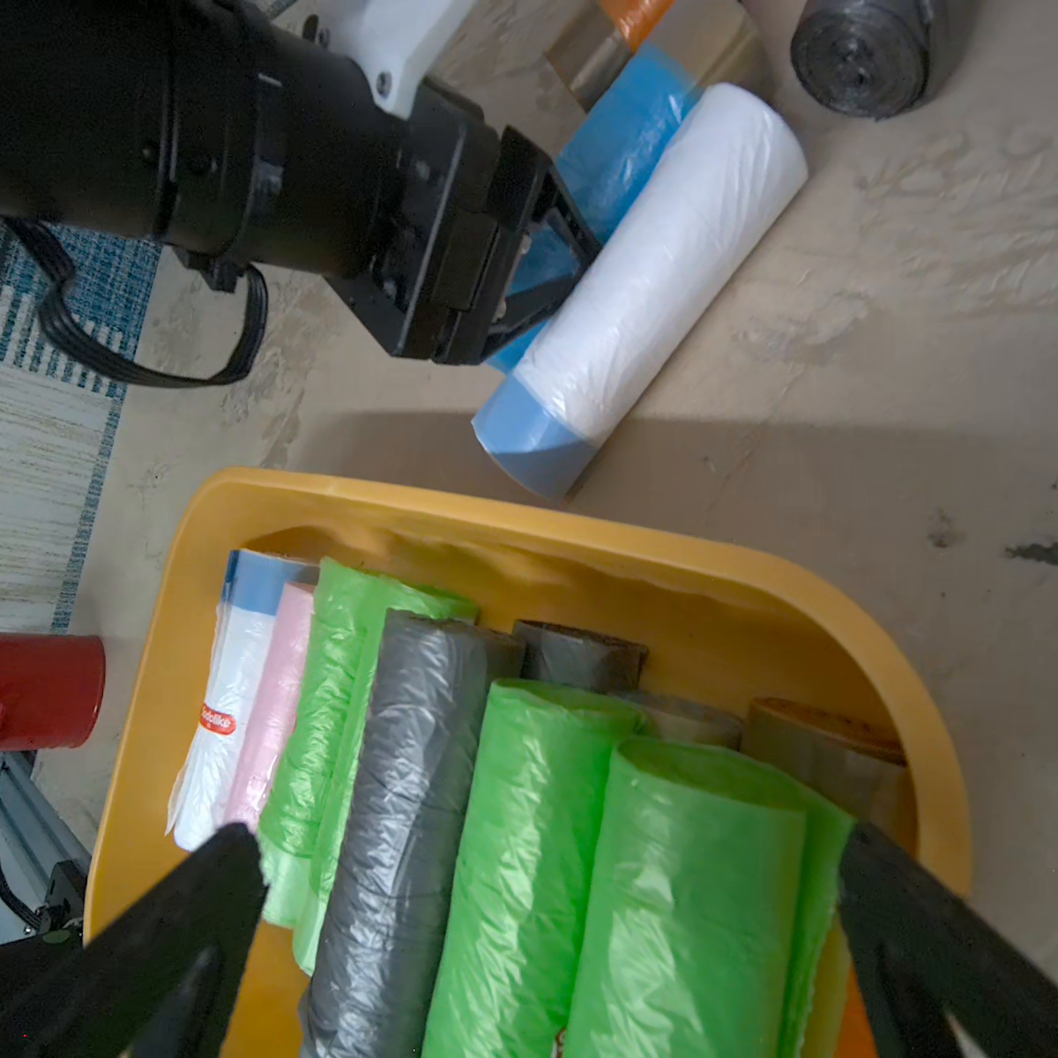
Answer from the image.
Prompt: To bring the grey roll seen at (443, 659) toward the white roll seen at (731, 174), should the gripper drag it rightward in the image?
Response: yes

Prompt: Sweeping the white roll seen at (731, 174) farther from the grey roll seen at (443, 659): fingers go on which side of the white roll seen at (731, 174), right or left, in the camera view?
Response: left

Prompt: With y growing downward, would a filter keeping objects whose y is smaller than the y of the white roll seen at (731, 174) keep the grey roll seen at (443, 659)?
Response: no

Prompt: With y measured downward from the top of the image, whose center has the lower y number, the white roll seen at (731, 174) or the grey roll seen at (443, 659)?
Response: the white roll

